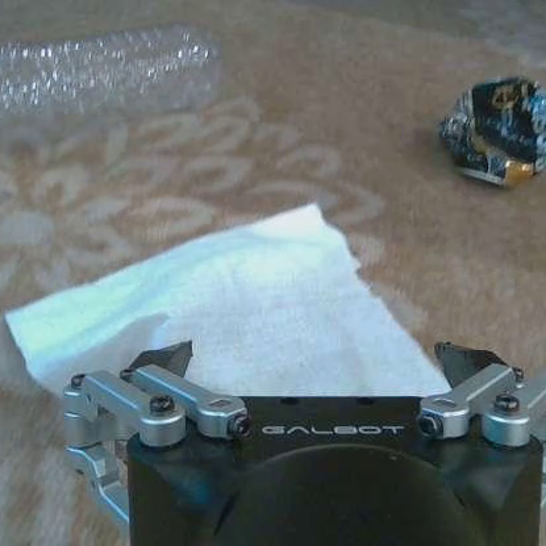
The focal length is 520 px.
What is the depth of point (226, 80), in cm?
46.6
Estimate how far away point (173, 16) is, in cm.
56.0
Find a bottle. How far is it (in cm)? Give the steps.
Pixel: (51, 88)
Endpoints: (40, 44), (51, 136)
Size in the image = √((51 - 40)² + (136 - 44)²) = 93 px
Real size ≈ 6.2 cm
Depth = focal length · real size / size in the image = 520 · 6.2 / 93 = 34.7 cm
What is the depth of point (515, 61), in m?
0.608
